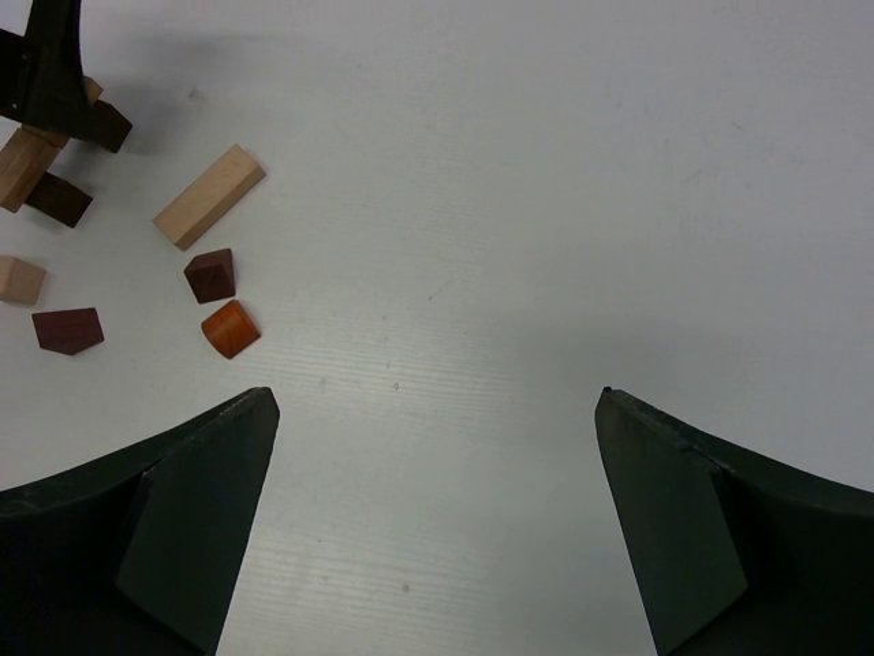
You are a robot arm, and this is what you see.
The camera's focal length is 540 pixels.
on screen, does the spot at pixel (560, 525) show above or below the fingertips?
The spot at pixel (560, 525) appears below the fingertips in the picture.
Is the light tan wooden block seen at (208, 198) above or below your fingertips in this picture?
The light tan wooden block seen at (208, 198) appears above the fingertips in the picture.
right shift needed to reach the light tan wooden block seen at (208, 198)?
No.
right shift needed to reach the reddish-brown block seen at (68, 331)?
No.
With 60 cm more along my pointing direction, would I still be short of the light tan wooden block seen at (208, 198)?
No.
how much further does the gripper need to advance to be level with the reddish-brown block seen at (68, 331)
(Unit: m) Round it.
I'd say 0.17 m.
